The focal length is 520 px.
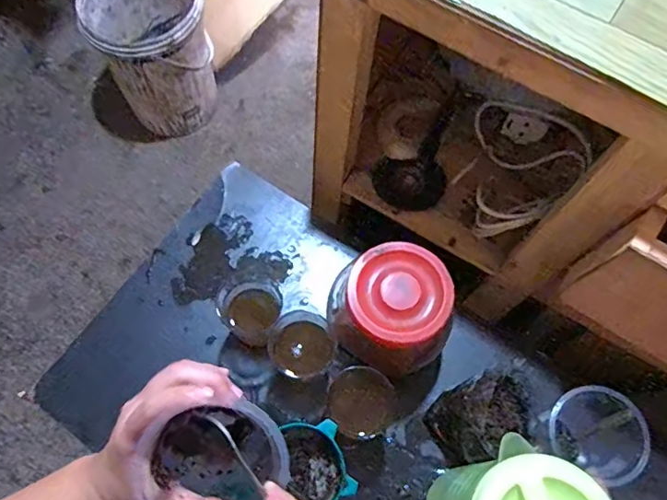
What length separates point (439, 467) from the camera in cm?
56.3

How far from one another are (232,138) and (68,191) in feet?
1.750

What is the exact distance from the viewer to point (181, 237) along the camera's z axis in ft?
2.192

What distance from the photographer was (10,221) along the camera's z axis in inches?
60.49

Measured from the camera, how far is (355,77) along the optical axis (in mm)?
562

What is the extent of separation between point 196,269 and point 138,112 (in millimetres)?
1069

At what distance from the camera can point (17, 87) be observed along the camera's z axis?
5.784 ft

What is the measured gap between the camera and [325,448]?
0.487 meters

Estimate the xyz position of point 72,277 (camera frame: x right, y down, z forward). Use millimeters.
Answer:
(-775, 85, 1490)

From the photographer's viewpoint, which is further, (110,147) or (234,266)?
(110,147)

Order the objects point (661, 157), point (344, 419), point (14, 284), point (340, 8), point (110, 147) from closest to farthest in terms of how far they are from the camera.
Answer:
1. point (661, 157)
2. point (340, 8)
3. point (344, 419)
4. point (14, 284)
5. point (110, 147)

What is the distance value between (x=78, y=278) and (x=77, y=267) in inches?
1.31

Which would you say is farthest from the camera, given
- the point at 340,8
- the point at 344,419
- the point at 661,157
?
the point at 344,419

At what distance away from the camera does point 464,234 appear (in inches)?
27.83

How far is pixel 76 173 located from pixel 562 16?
1527mm

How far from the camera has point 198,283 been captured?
25.70 inches

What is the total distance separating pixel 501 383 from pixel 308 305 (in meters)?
0.241

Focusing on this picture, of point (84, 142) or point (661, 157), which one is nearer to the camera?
point (661, 157)

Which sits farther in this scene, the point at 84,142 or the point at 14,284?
the point at 84,142

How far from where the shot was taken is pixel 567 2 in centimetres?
43.0

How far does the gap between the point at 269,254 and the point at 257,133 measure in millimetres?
1070

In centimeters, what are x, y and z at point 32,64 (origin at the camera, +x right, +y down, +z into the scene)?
(-101.8, -61.7, 177.1)

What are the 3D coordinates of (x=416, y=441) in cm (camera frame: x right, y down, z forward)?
(9.5, 22.0, 57.7)
